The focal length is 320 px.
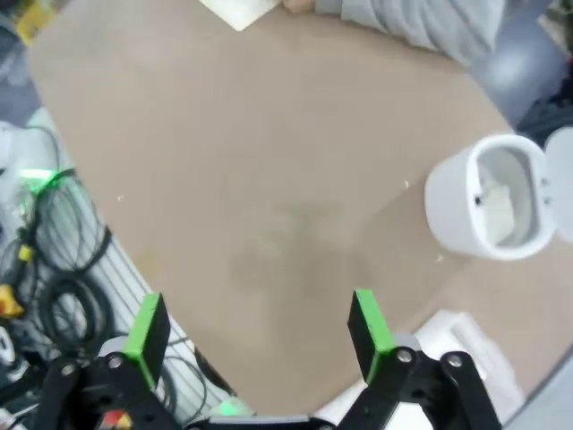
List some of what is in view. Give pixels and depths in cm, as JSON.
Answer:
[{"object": "bin", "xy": [445, 214], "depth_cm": 36.4}, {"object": "paper", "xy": [497, 209], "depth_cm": 34.1}]

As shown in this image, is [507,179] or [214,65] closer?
[507,179]

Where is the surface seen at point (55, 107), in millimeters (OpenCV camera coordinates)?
(-434, -217, 476)

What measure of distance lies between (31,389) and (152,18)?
2.876ft

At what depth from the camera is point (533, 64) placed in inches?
50.05

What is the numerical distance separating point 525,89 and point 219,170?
1701 millimetres

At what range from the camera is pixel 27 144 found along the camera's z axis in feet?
1.733

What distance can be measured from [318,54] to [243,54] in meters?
0.113

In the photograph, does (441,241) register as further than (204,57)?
No

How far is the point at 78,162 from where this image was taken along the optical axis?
18.48 inches

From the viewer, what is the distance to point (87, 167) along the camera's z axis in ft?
1.535

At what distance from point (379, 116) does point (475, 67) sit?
1333mm

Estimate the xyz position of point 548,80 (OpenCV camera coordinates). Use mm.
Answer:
(1469, -798, 1264)

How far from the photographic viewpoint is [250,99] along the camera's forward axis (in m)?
0.450

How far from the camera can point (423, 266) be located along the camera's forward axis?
1.409 ft

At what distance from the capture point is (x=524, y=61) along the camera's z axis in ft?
4.184

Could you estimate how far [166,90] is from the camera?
1.508 feet

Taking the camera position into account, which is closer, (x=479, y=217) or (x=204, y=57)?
(x=479, y=217)
